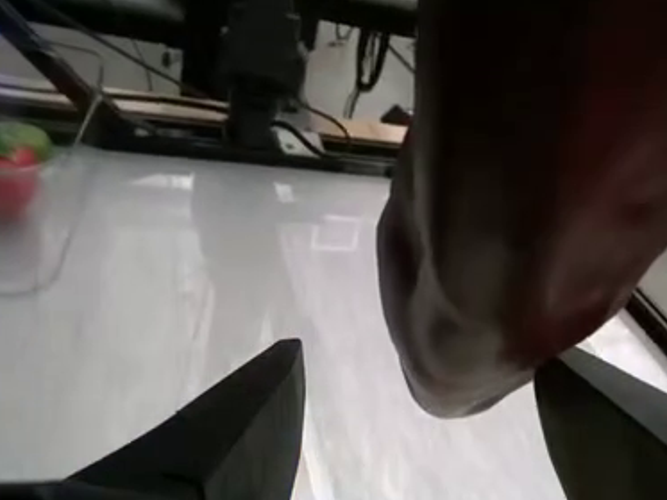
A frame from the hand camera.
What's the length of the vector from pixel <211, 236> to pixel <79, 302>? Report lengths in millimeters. It comes to 142 mm.
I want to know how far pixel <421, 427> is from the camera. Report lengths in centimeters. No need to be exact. Approximately 40 cm.
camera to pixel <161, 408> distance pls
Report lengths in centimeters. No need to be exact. About 38 cm.
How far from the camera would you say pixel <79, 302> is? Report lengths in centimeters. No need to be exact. The depth is 44 cm.
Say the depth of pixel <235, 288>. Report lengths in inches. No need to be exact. Somewhere near 19 in.
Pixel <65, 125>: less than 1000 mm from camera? yes
